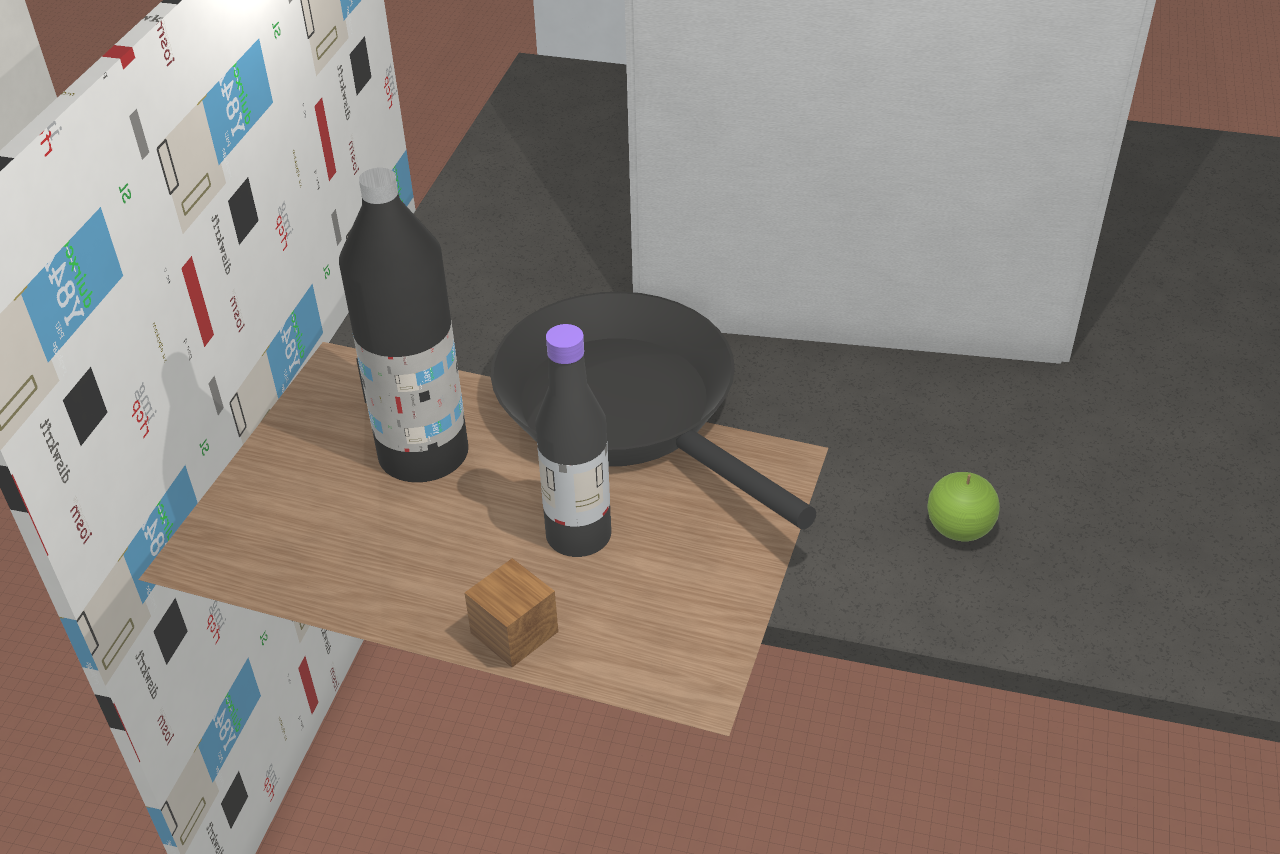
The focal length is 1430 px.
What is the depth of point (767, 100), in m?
1.322
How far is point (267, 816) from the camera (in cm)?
204.0
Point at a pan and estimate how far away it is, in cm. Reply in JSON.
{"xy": [639, 383], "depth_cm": 145.3}
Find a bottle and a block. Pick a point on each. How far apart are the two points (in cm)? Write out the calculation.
Bottle: pixel (572, 451), depth ≈ 119.7 cm
Block: pixel (512, 612), depth ≈ 117.2 cm
Difference across the image ≈ 14.0 cm
Depth difference = 119.7 − 117.2 = 2.5 cm
Straight-line distance = √(difference across the image² + depth difference²) = √(14.0² + 2.5²) = 14.2 cm
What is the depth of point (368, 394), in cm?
130.8
